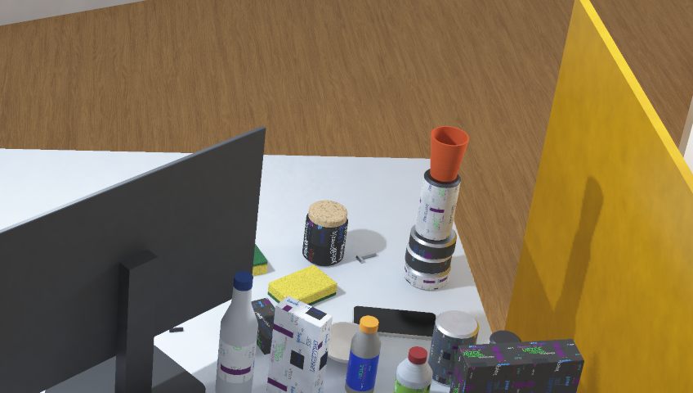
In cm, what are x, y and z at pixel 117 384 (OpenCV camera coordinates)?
(-36.3, 29.7, 236.7)

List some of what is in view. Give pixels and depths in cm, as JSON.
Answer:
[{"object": "phone", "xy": [399, 322], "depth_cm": 264.1}, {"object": "bottle", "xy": [238, 340], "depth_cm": 235.8}]

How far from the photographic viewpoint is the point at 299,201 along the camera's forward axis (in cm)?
294.5

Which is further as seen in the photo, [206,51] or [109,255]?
[206,51]

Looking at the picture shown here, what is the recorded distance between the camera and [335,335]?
2586 millimetres

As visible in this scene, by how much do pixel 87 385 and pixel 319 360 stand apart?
1.241 ft

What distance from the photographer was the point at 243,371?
7.865ft

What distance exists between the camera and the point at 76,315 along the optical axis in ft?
7.317

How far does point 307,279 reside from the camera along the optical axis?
105.69 inches

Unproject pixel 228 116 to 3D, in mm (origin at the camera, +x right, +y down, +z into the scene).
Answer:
(-379, -256, 4799)

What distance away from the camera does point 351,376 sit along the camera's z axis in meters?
2.454

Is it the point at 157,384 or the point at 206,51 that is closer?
the point at 157,384

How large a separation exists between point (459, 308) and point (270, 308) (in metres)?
0.356

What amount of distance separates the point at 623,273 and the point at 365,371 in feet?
1.793

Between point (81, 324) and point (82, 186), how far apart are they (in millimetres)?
699

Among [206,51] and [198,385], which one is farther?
[206,51]

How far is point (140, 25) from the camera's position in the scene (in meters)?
5.256

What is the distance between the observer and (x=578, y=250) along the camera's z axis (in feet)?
9.609
